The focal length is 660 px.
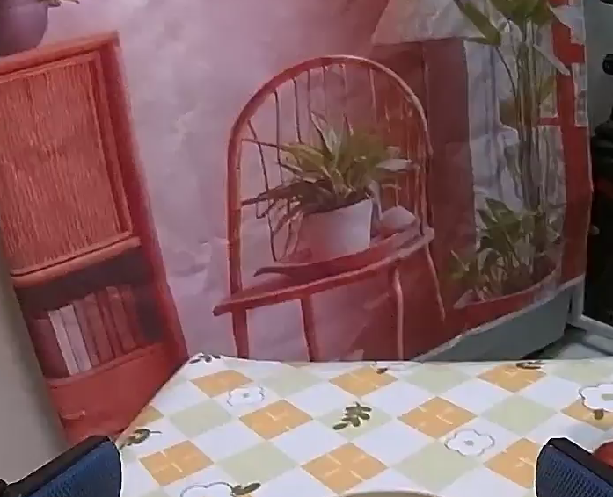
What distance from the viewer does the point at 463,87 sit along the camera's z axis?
3.891 feet

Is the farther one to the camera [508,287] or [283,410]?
[508,287]

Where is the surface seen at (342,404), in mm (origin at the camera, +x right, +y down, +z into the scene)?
(36, 156, 648)

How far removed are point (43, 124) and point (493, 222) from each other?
2.931ft

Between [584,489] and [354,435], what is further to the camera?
[354,435]

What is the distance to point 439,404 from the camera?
0.626m

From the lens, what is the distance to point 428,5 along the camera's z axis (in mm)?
1102

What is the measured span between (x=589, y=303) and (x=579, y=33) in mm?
695

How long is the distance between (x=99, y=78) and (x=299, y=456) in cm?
55.3

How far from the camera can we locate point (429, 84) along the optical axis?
3.747 ft

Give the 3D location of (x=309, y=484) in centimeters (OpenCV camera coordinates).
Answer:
(0.2, 20.0, 53.4)

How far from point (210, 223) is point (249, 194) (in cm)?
7.5

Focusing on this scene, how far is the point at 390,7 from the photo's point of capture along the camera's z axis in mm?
1059

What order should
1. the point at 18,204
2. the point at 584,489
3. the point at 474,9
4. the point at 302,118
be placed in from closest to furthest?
the point at 584,489
the point at 18,204
the point at 302,118
the point at 474,9

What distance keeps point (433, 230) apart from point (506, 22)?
1.465 ft

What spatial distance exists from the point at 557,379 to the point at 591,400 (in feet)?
0.165

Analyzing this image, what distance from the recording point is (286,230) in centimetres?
104.6

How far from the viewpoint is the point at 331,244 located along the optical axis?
1.099 m

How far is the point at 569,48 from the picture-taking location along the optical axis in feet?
4.353

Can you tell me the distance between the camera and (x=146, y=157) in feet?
2.921

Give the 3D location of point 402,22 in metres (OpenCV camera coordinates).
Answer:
(0.162, -0.390, 1.078)

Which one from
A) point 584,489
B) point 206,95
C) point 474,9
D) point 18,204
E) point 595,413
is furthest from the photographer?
point 474,9

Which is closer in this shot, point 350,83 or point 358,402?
point 358,402
